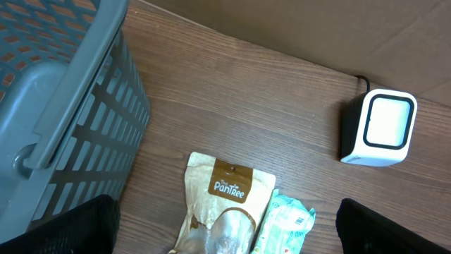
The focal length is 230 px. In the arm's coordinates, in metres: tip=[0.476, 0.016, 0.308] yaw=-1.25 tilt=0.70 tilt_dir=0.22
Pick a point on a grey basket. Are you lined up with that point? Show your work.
Grey basket: pixel (75, 109)
Going straight down, the gripper lands at: (210, 190)
Error right in the image ≈ -0.094 m
Error up in the image ≈ 0.057 m
Image right, in the arm's axes = (cos(yaw), sin(yaw)) = (cos(-1.25), sin(-1.25)) = (0.315, -0.949)
Image up, in the arm's axes = (-sin(yaw), cos(yaw)) = (0.949, 0.315)
Move = error right * image right + error up * image up = -0.094 * (0.315, -0.949) + 0.057 * (0.949, 0.315) = (0.024, 0.107) m
Target = tip + move = (0.476, 0.016) + (0.024, 0.107) = (0.500, 0.123) m
Length of the move = sqrt(0.024^2 + 0.107^2) = 0.110 m
Lined up (within 0.02 m)? 0.110 >= 0.02, so no
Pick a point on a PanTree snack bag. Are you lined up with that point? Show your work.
PanTree snack bag: pixel (229, 188)
Going straight down, the gripper lands at: (210, 190)
Error right in the image ≈ 0.031 m
Error up in the image ≈ 0.004 m
Image right, in the arm's axes = (cos(yaw), sin(yaw)) = (cos(-1.25), sin(-1.25)) = (0.315, -0.949)
Image up, in the arm's axes = (-sin(yaw), cos(yaw)) = (0.949, 0.315)
Move = error right * image right + error up * image up = 0.031 * (0.315, -0.949) + 0.004 * (0.949, 0.315) = (0.014, -0.028) m
Target = tip + move = (0.476, 0.016) + (0.014, -0.028) = (0.490, -0.012) m
Length of the move = sqrt(0.014^2 + (-0.028)^2) = 0.031 m
Lined up (within 0.02 m)? 0.031 >= 0.02, so no
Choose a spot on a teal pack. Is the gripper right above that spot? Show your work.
Teal pack: pixel (289, 221)
Going straight down, the gripper lands at: (210, 190)
Error right in the image ≈ 0.131 m
Error up in the image ≈ -0.048 m
Image right, in the arm's axes = (cos(yaw), sin(yaw)) = (cos(-1.25), sin(-1.25)) = (0.315, -0.949)
Image up, in the arm's axes = (-sin(yaw), cos(yaw)) = (0.949, 0.315)
Move = error right * image right + error up * image up = 0.131 * (0.315, -0.949) + (-0.048) * (0.949, 0.315) = (-0.004, -0.139) m
Target = tip + move = (0.476, 0.016) + (-0.004, -0.139) = (0.472, -0.123) m
Length of the move = sqrt((-0.004)^2 + (-0.139)^2) = 0.139 m
Lined up (within 0.02 m)? 0.139 >= 0.02, so no
